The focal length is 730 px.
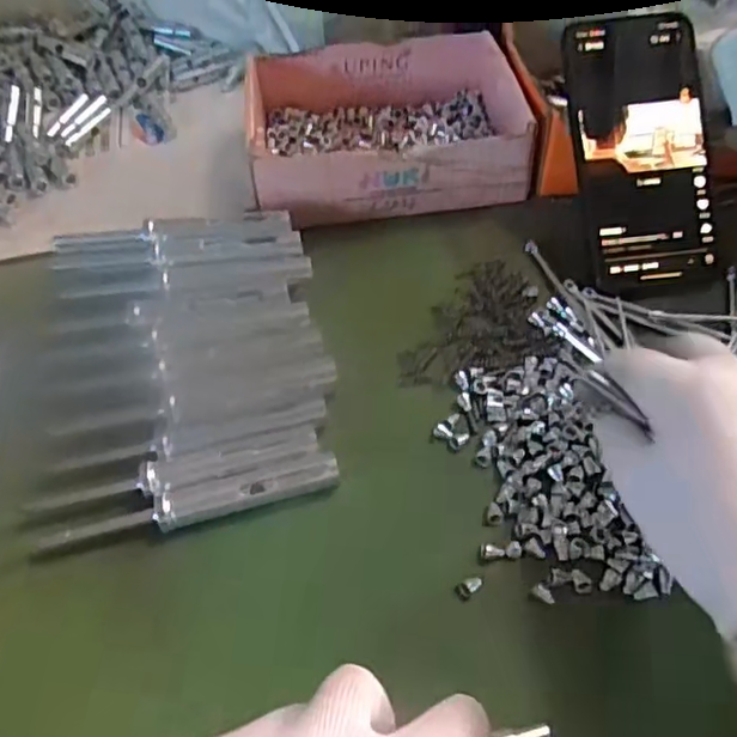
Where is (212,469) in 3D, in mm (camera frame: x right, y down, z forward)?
(-76, 49, 355)

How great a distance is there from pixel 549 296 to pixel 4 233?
1.188 feet

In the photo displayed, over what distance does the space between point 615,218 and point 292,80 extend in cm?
25.7

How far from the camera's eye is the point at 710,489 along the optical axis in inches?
10.24

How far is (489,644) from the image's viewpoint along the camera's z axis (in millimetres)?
313

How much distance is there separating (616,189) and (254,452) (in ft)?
0.840

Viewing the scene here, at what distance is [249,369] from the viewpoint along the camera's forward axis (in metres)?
0.379

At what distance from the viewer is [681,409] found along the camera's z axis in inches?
10.81

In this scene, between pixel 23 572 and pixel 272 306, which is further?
pixel 272 306

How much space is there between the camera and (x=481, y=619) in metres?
0.319

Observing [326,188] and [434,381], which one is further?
[326,188]

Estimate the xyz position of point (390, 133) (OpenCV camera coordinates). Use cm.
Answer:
(1.6, -17.2, 53.3)

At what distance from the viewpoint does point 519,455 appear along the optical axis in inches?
14.24

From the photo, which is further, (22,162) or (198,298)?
(22,162)

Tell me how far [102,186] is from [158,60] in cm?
15.2

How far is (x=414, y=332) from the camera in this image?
1.354 feet

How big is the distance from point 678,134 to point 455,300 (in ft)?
0.535

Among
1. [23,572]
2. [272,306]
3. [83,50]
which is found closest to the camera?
[23,572]

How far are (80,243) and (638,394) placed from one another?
0.337 meters

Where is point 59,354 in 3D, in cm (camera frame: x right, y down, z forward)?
(-16.3, -0.7, 38.3)

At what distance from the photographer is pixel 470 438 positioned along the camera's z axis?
37.1cm

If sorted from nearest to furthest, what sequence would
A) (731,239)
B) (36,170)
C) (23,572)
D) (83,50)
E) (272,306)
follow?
(23,572) < (272,306) < (731,239) < (36,170) < (83,50)

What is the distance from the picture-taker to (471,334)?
0.410 meters
